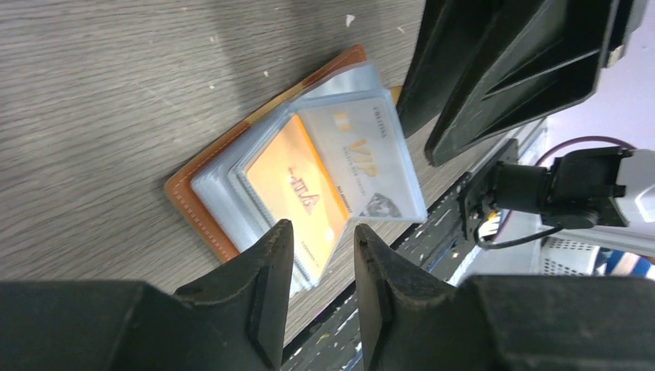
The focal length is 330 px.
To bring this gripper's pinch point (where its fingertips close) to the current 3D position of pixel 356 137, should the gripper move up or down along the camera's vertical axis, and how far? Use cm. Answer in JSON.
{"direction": "up", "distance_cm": 4.4}

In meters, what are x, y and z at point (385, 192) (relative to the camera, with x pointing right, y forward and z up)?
(0.034, 0.197, -0.003)

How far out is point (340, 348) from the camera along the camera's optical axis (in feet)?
0.895

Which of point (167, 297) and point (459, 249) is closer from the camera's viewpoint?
point (167, 297)

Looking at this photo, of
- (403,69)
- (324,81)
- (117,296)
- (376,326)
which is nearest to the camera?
(117,296)

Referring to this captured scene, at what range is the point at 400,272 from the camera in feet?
0.281

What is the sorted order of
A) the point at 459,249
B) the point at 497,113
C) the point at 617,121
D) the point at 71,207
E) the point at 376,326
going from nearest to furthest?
the point at 376,326 < the point at 71,207 < the point at 497,113 < the point at 459,249 < the point at 617,121

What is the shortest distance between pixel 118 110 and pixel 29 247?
62mm

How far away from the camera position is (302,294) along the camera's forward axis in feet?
0.767

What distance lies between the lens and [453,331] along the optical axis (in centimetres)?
4.0

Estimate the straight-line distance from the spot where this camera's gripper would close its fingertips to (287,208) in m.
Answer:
0.037

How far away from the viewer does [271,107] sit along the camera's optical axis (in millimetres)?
191

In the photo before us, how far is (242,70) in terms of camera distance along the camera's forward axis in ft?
0.579

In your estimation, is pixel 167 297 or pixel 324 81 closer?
pixel 167 297

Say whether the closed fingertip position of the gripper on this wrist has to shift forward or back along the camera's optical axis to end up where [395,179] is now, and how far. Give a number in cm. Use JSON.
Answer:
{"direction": "forward", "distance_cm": 3.5}

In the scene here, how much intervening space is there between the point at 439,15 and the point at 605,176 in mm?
323

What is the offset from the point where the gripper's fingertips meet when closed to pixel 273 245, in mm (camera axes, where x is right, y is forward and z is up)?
(-15, -41, -1)

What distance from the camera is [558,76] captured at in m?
0.153

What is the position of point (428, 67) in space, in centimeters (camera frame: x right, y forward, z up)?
(4.9, 16.2, 5.8)

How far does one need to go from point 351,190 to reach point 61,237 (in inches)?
5.72

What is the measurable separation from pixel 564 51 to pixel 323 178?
0.436 feet

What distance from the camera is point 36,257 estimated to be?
126 millimetres

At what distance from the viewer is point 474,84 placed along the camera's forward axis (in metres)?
0.136

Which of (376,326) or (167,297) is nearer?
(167,297)

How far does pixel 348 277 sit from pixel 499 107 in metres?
0.172

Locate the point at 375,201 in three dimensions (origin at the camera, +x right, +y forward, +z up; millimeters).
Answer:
(30, 206, -8)

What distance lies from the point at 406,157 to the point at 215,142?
98 millimetres
